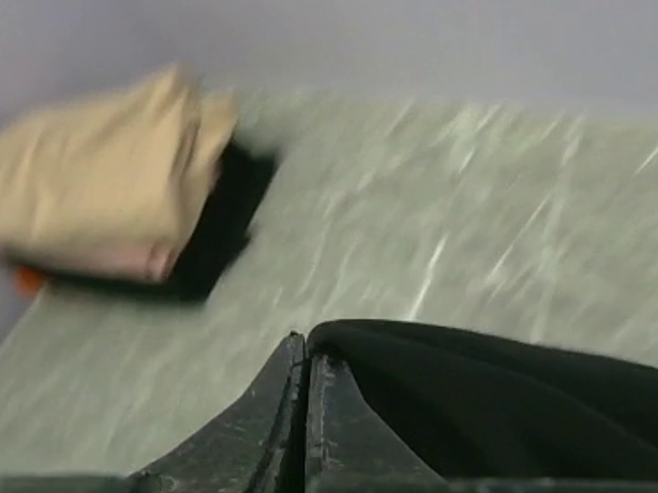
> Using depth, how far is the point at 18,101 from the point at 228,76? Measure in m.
0.260
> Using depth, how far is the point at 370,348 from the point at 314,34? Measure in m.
0.686
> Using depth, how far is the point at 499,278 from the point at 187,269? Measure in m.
0.325
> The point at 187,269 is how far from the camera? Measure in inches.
29.4
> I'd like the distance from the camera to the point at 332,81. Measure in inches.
32.8
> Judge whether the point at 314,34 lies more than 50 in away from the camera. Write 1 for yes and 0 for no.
0
